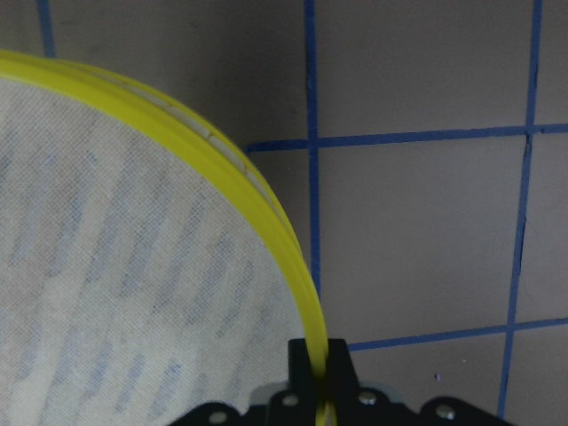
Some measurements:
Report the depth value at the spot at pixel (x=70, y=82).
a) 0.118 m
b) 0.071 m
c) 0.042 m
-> a)
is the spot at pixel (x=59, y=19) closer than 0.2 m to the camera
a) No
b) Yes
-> a)
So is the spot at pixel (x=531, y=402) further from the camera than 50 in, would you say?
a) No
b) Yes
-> a)
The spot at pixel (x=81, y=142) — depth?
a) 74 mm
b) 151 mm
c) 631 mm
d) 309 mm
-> b)
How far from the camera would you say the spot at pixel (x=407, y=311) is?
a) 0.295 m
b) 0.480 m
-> b)
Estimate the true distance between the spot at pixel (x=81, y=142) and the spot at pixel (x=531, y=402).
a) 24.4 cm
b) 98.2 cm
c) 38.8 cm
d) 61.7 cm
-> d)
